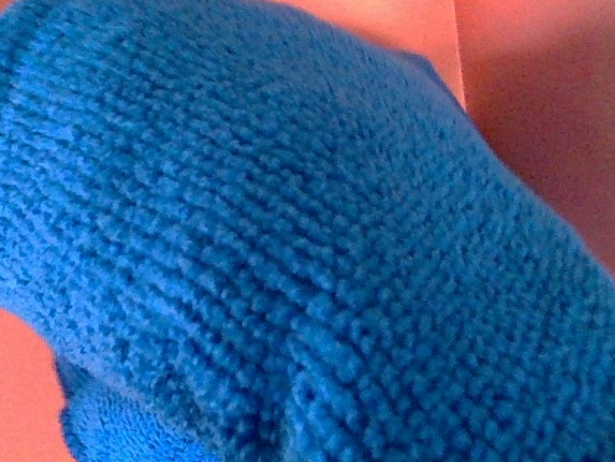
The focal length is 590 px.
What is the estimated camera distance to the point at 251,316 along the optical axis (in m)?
0.063

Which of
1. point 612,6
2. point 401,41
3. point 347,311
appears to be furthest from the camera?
point 401,41

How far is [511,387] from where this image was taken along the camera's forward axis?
64 mm

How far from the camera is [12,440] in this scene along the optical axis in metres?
0.230

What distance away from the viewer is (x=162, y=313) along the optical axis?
64mm

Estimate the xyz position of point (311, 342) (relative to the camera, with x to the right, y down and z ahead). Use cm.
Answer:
(0.0, 1.2, 6.2)

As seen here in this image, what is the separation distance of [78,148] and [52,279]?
0.055 ft

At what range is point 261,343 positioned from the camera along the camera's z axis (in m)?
0.063

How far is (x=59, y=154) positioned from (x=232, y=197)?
0.078 ft

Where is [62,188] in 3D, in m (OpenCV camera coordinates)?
(-0.030, -0.005, 0.070)

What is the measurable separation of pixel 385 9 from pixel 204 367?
0.227m

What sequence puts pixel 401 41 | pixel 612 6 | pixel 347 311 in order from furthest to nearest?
pixel 401 41 → pixel 612 6 → pixel 347 311

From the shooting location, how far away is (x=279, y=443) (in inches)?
2.46

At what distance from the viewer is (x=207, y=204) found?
0.067m

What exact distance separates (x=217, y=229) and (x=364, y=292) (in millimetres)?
18

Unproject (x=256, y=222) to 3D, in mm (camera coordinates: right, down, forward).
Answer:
(-6, -1, 66)

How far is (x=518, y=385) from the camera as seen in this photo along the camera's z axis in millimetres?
64

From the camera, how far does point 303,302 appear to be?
6.3 centimetres

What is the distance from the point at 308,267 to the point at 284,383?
1.3cm

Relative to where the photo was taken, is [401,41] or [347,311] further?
[401,41]

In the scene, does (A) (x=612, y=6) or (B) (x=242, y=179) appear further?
(A) (x=612, y=6)

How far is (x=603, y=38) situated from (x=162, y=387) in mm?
151
